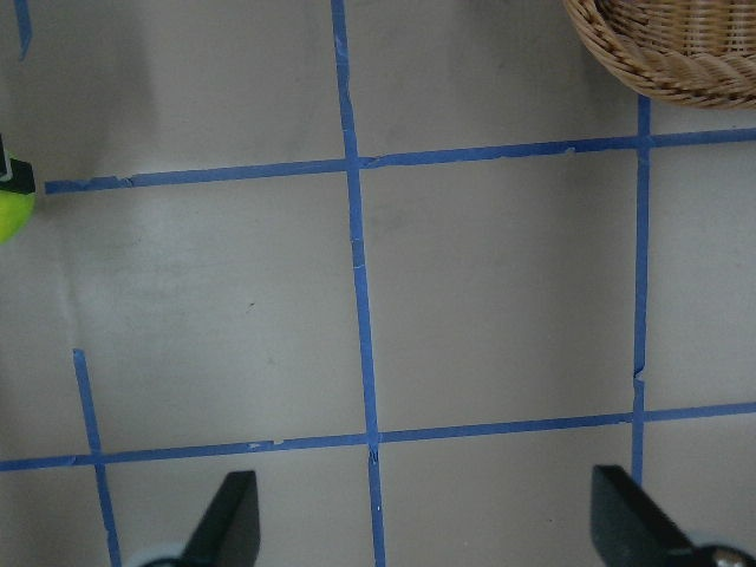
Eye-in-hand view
Project the fingertip-to-basket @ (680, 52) vector onto the approach axis: how long is it?
(A) 70.6 centimetres
(B) 28.3 centimetres
(C) 111.4 centimetres
(D) 44.7 centimetres
B

How far must the arm move sideways so the gripper is aligned with the basket?
(A) left by 21.7 centimetres
(B) right by 21.7 centimetres
B

In the eye-in-hand camera, how far vertically is the basket from the gripper's approach line?
(A) up by 20.5 centimetres
(B) down by 20.5 centimetres
A

